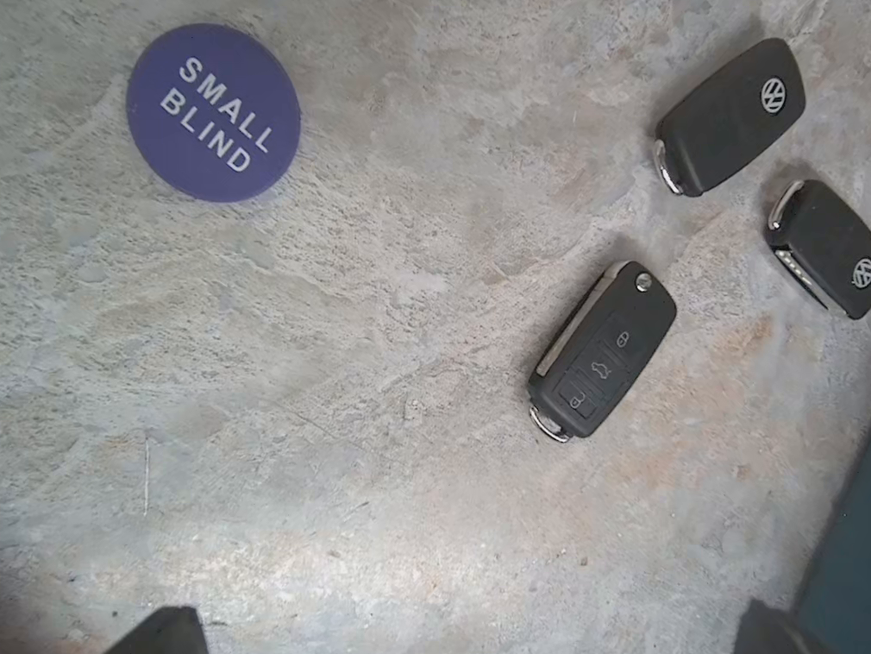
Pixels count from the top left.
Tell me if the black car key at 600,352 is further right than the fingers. Yes
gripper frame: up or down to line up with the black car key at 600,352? down
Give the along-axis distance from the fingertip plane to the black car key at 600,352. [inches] 4.6
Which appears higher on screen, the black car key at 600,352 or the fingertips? The black car key at 600,352
